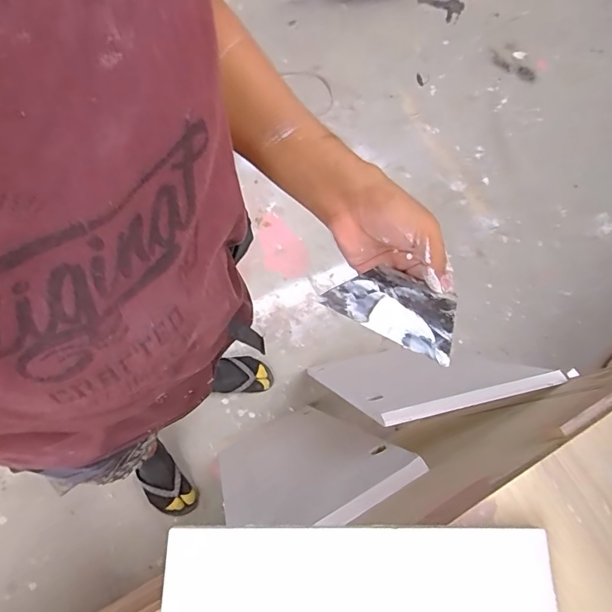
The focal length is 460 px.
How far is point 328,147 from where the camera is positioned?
39.0 centimetres

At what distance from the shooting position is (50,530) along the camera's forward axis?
47.13 inches

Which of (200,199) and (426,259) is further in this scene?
(426,259)

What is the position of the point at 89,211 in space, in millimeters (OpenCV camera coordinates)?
(-107, -47, 227)

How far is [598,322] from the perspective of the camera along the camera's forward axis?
1441 millimetres

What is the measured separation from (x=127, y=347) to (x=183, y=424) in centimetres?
105.7

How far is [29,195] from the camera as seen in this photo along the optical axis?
19.9 centimetres

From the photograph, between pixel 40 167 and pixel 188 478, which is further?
pixel 188 478

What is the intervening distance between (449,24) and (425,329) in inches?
69.82

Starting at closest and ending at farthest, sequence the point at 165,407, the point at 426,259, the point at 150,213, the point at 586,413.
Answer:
the point at 150,213, the point at 426,259, the point at 586,413, the point at 165,407

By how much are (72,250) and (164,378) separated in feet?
0.482

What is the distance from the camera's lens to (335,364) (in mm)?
1429

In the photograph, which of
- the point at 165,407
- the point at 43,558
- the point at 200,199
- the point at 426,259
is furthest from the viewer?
the point at 43,558

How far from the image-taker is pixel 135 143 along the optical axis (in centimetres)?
22.5

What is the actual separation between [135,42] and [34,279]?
0.122 m

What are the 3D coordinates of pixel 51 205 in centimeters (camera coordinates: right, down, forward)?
(-11.8, -4.6, 21.1)

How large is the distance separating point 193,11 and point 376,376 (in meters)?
1.295

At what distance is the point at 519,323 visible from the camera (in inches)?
57.62

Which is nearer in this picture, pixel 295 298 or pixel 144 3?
pixel 144 3

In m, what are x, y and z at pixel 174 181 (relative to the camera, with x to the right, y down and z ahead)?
(-0.076, -0.072, 0.263)

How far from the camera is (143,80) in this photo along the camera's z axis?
0.706 ft

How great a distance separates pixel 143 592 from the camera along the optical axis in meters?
1.162

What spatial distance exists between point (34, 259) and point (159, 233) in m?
0.071
